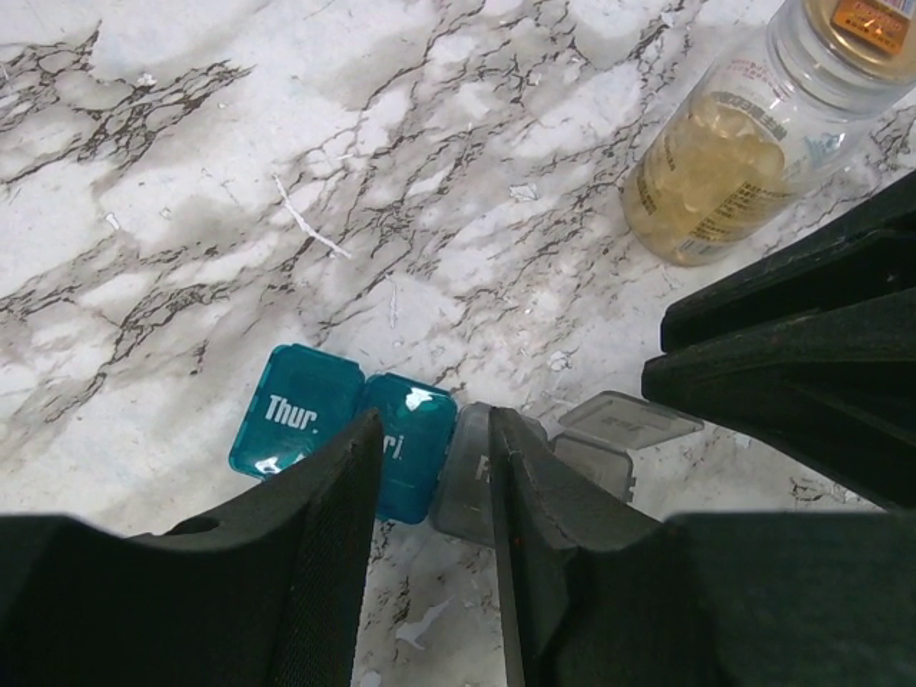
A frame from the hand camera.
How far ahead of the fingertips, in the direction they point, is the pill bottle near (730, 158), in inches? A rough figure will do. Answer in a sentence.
Measured along the approach axis, the fingertips are short of the pill bottle near (730, 158) by 3 inches.
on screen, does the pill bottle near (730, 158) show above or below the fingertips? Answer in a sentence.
In the shot, the pill bottle near (730, 158) is above the fingertips.
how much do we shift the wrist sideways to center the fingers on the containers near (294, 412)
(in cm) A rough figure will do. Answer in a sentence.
The horizontal offset in the image from the tool tip to the containers near (294, 412) is 4 centimetres left.
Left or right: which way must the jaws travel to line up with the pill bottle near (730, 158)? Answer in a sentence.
Horizontally, the pill bottle near (730, 158) is offset from the gripper to the right.
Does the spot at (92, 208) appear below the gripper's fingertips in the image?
No.
